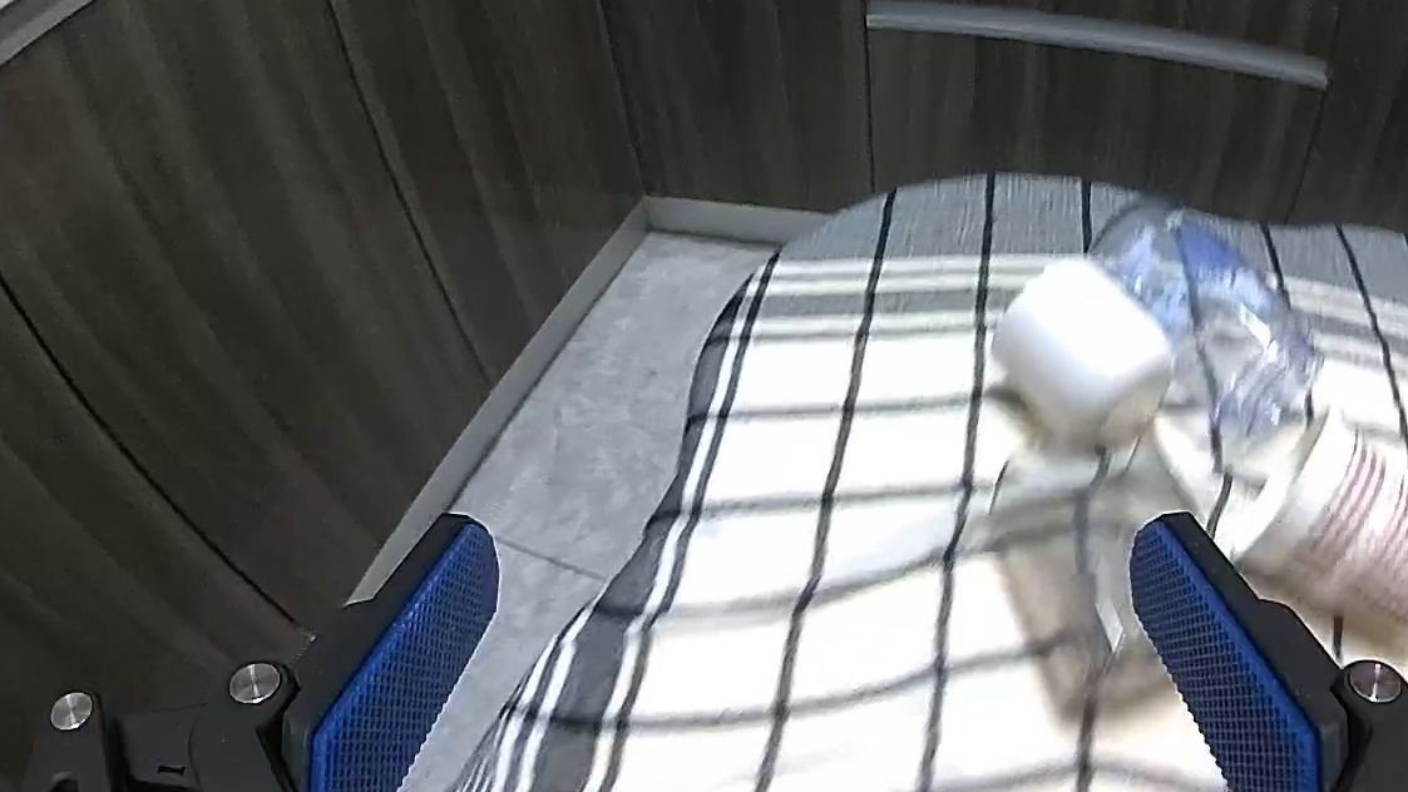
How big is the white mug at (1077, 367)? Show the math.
Physical span ≈ 7.0 cm
Opposite edges: (1029, 416), (1139, 306)
Span in the image = √((1139 - 1029)² + (416 - 306)²) = 156 px
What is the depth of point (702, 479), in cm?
34.7
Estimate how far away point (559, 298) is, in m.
1.08
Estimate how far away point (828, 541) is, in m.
0.32
